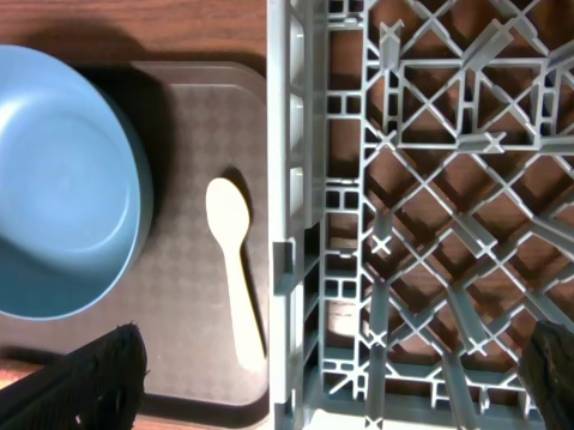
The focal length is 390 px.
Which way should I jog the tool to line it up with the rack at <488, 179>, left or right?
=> right
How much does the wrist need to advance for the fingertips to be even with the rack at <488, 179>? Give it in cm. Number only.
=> 18.9
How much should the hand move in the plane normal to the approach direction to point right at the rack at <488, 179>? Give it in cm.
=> right by 11.2; down by 2.0
